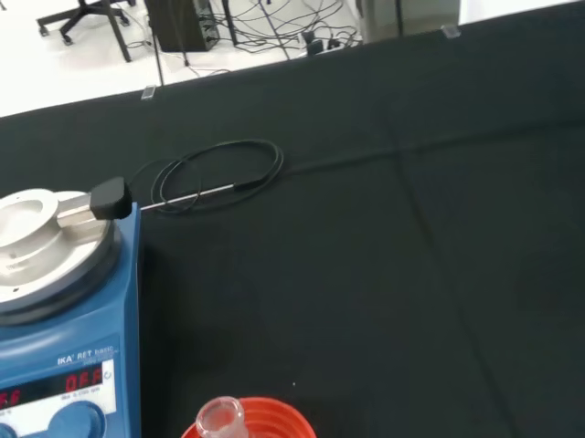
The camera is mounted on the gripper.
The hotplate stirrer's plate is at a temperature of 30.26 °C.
Compare the depth of the dark cabinet at column 178, row 22 and the spot at pixel column 341, row 69; which is closer to the camera? Answer: the spot at pixel column 341, row 69
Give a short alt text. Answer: Hotplate stirrer and coiled probe cable on a table
For the log: distance between the spot at pixel column 401, row 342 and the dark cabinet at column 178, row 22? Round it. Write numbers in words. Answer: two hundred sixty centimetres
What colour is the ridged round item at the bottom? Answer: Orange-red
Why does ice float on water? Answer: Ice floats because it is less dense than liquid water.
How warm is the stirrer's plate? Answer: 30.26 °C
distance the spot at pixel column 341, row 69 and the spot at pixel column 200, row 212
Round it. Write numbers in words. Answer: thirty-six centimetres
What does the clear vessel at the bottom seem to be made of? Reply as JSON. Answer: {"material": "glass"}
